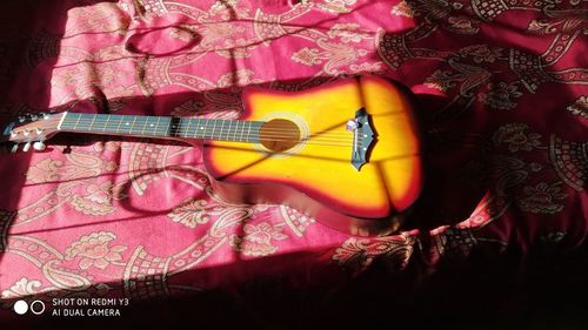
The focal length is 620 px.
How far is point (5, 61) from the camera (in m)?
1.66
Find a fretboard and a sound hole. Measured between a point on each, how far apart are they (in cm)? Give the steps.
Fretboard: pixel (164, 127), depth ≈ 145.9 cm
Sound hole: pixel (279, 135), depth ≈ 141.9 cm
Difference in the image plane ≈ 27.3 cm
Depth difference = 145.9 − 141.9 = 4.0 cm
Distance = √(difference in the image plane² + depth difference²) = √(27.3² + 4.0²) = 27.6 cm
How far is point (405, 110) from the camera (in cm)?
142.9
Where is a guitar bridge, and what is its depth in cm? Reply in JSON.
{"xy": [361, 137], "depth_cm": 138.6}
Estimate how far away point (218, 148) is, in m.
1.41
